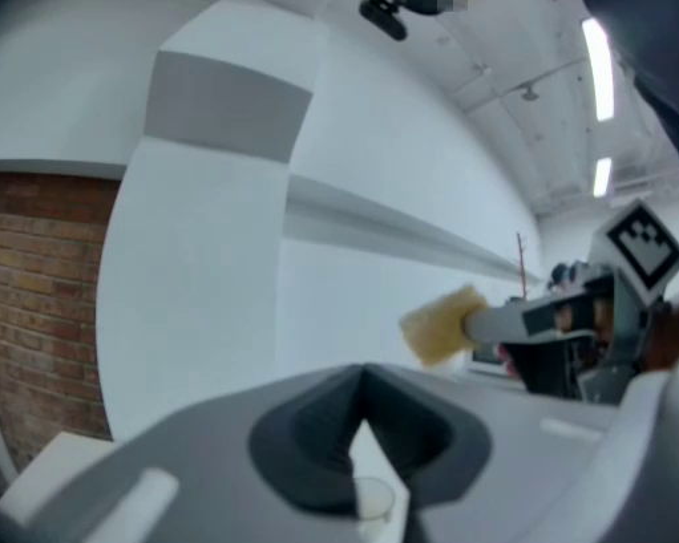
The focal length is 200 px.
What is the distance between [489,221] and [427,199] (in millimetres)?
842

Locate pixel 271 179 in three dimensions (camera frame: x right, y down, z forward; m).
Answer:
(-0.180, -0.237, 0.485)

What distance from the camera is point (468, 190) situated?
1.147 meters

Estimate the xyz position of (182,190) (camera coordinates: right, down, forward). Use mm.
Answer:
(-358, -178, 379)

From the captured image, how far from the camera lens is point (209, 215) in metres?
0.407

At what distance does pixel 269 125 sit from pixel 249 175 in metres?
0.133

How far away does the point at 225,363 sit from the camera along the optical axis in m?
0.388

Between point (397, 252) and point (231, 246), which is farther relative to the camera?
point (397, 252)

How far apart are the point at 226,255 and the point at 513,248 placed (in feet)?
7.390

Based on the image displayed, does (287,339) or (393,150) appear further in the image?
(393,150)

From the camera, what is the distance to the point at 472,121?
1.595 metres

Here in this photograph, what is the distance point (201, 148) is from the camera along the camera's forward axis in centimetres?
40.0

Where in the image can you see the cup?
(372, 499)

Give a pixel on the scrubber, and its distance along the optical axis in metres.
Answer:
(440, 325), 0.152 metres

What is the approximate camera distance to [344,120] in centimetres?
66.6

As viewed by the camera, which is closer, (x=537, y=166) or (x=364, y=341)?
(x=364, y=341)

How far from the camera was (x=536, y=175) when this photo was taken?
2.020 m

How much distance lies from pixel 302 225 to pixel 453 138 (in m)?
1.382

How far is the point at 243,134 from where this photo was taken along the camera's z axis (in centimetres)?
41.2
